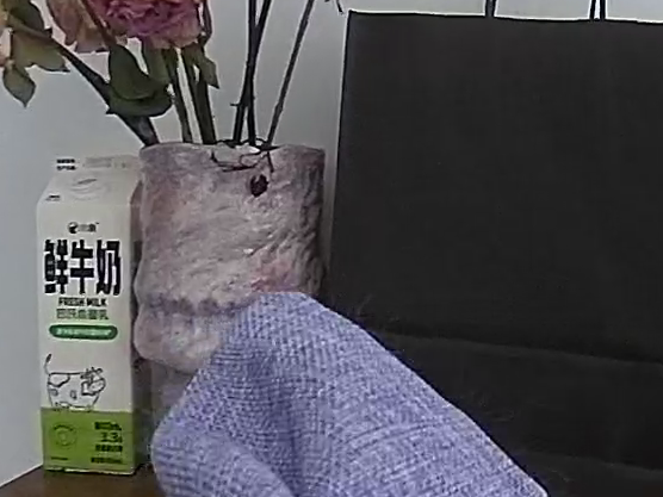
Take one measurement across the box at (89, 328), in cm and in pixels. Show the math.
Real span ~ 23.2 cm
Edge pixels: (85, 159), (94, 472)
Apparent span = sqrt((94 - 85)**2 + (472 - 159)**2) = 313 px
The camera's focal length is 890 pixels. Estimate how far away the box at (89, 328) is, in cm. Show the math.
Distance from the camera = focal length * real span / apparent span = 890 * 23.2 / 313 = 66.0 cm
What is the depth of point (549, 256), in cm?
49.9
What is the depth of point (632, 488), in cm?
49.6
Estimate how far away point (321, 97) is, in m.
0.614
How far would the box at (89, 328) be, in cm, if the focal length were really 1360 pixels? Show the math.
Distance from the camera = focal length * real span / apparent span = 1360 * 23.2 / 313 = 100.8 cm
